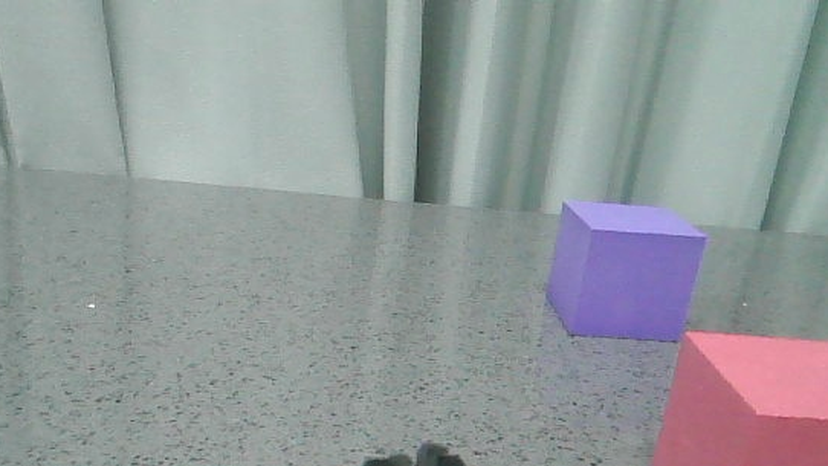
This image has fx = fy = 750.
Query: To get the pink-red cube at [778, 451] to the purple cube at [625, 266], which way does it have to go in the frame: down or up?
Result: up
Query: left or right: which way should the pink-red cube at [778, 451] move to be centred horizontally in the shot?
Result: left
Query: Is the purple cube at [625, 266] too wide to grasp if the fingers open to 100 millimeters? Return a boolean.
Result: false
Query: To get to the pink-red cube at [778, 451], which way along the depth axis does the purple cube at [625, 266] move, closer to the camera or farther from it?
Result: closer
